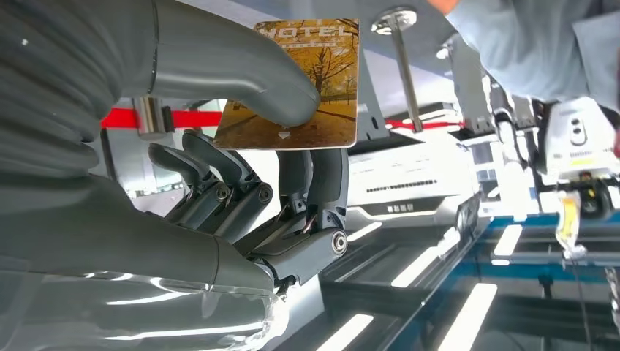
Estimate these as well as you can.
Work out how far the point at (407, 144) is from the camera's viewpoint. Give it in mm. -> 1016 millimetres
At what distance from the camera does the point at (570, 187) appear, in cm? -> 125.0 centimetres
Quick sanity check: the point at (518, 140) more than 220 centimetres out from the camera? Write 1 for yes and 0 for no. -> 0
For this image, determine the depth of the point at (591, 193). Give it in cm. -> 121.1 centimetres
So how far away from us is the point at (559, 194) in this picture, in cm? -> 128.3 centimetres
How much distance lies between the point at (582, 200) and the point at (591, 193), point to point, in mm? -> 42 millimetres
